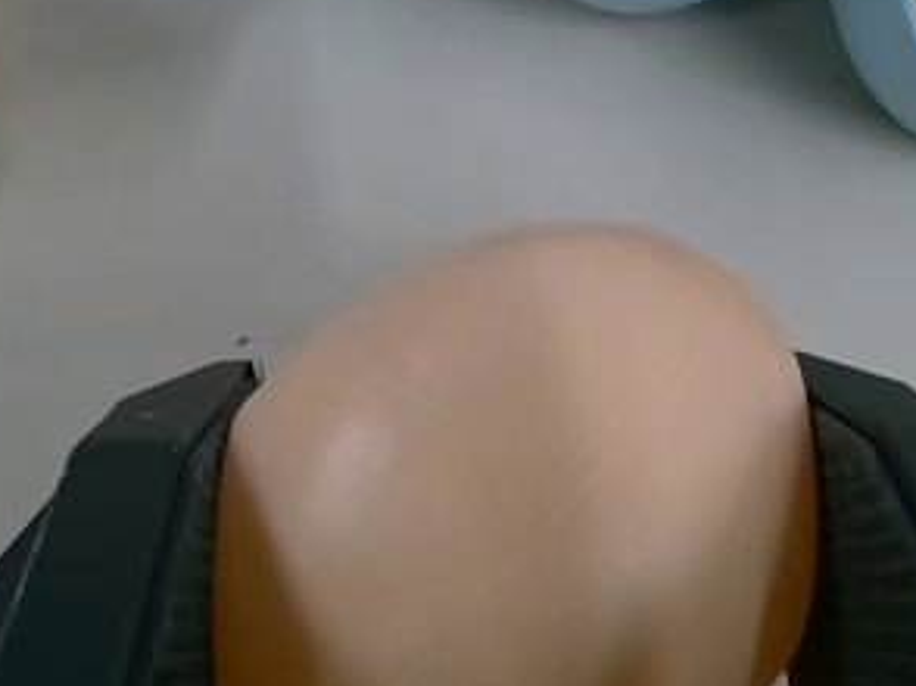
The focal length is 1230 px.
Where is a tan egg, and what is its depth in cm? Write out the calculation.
Location: (518, 519)
Edges: (216, 559), (811, 559)
Size in pixels = 811 - 216 = 595 px
Real size ≈ 4.0 cm
Depth = focal length × real size / size in pixels = 1230 × 4.0 / 595 = 8.3 cm
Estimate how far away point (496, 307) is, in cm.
8.3
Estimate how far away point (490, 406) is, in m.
0.08
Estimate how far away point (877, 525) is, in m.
0.07
